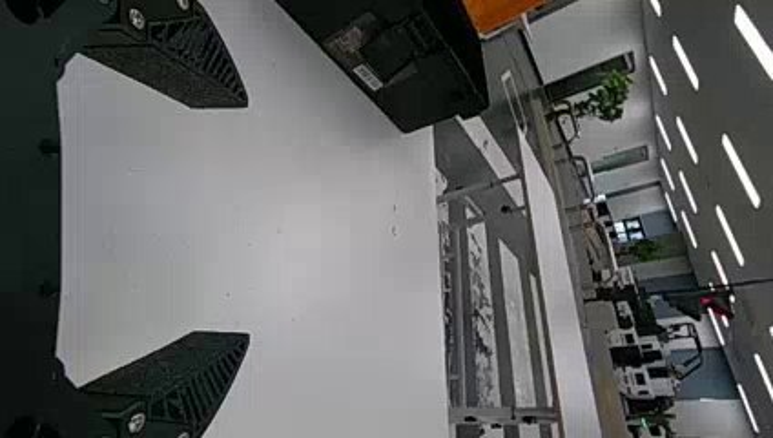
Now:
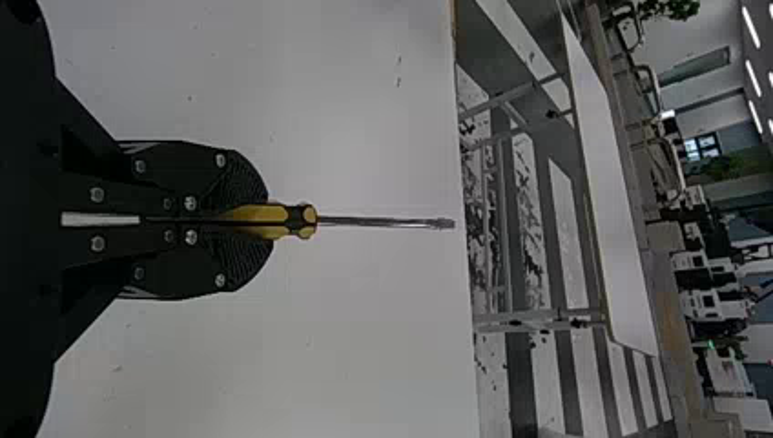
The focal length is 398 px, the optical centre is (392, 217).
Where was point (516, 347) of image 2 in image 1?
[468, 437]
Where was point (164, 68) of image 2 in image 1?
[207, 268]
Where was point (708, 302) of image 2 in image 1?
[639, 379]
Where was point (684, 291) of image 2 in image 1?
[618, 367]
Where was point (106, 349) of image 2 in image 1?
out of view
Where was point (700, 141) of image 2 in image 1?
[627, 224]
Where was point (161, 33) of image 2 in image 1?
[207, 234]
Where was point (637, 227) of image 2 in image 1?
[578, 305]
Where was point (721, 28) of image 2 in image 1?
[640, 129]
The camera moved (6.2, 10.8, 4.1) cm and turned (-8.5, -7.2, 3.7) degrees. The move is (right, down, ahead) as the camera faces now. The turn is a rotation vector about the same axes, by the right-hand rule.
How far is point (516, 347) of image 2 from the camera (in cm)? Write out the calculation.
In image 1: (468, 437)
Lens distortion: small
Without the rotation = (468, 437) rotated by (8.5, 7.2, -3.7) degrees = (526, 364)
Disparity in y = 364 − 347 = 17 px
Pixels from centre = 364 − 217 = 147 px
Depth = (focal length × move down − pixels from centre × move ahead) / disparity = (398 × 10.8 − 147 × 4.1) / 17 = (4298.4 − 602.7) / 17 = 3695.7 / 17 = 217.4 cm
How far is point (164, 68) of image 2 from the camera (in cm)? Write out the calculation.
In image 1: (207, 268)
Lens distortion: small
Without the rotation = (207, 268) rotated by (8.5, 7.2, -3.7) degrees = (268, 217)
Disparity in y = 217 − 68 = 149 px
Pixels from centre = 217 − 217 = 0 px
Depth = (focal length × move down − pixels from centre × move ahead) / disparity = (398 × 10.8 − 0 × 4.1) / 149 = (4298.4 − 0) / 149 = 4298.4 / 149 = 28.8 cm
